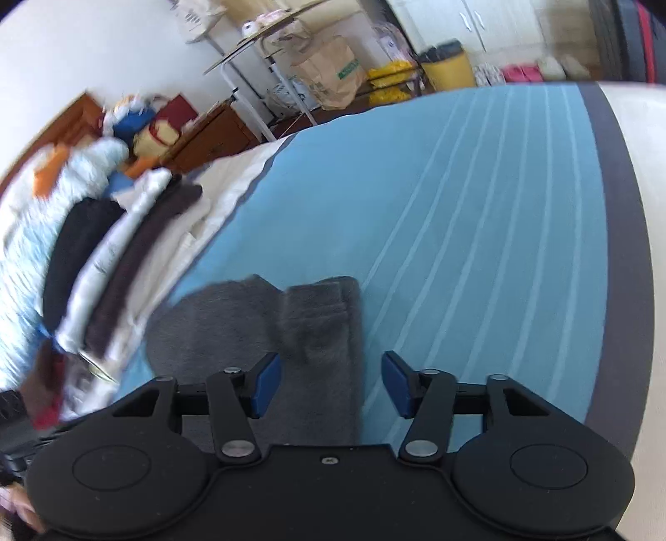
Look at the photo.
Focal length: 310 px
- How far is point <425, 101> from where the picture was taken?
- approximately 14.1 in
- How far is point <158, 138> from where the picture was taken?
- approximately 40.3 in
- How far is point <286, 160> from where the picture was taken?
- approximately 18.6 in
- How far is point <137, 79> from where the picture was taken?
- approximately 41.7 in
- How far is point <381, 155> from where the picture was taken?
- approximately 12.8 in
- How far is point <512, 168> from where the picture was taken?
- approximately 8.1 in
